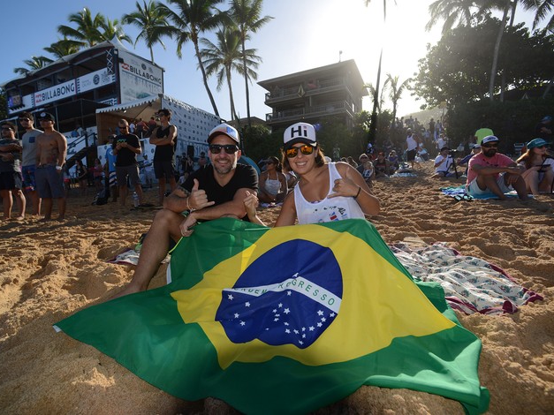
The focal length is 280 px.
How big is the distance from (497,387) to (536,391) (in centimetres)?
14

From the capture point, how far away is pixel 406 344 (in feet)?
4.40

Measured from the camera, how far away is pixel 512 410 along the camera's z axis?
1.16 m

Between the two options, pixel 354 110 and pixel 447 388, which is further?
pixel 354 110

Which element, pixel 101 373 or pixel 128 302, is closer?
pixel 101 373

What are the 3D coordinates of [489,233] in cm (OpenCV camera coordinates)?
(260, 32, 339)

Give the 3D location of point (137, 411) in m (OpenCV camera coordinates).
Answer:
(-0.58, 0.85, 1.19)

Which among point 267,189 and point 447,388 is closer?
point 447,388

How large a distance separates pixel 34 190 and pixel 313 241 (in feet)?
24.4

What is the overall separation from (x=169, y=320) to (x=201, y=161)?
39.1 ft

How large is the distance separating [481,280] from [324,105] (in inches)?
1076

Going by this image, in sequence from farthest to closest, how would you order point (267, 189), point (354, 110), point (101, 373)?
point (354, 110)
point (267, 189)
point (101, 373)

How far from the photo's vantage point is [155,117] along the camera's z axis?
14.9m

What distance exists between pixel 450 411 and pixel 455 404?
0.05 meters

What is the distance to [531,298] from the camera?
75.9 inches

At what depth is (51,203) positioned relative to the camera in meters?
5.58

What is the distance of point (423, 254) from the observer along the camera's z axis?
2975mm

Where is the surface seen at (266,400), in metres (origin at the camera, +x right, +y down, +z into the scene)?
(-0.04, 0.76, 1.12)

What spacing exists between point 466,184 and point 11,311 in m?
7.23

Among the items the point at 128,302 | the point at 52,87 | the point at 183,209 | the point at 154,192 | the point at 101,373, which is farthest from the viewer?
the point at 52,87

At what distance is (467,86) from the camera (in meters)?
21.5

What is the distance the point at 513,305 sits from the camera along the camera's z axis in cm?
185

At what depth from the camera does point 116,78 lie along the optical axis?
18736 millimetres
